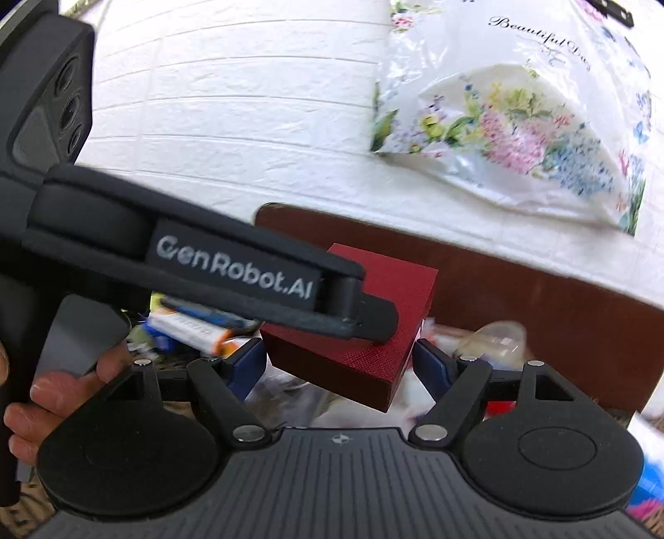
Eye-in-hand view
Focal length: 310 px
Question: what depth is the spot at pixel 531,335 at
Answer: Approx. 0.409 metres.

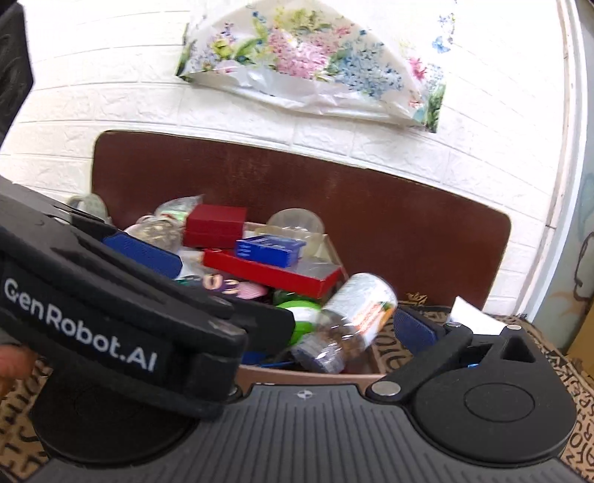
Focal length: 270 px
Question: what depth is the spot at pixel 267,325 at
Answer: Approx. 0.105 metres.

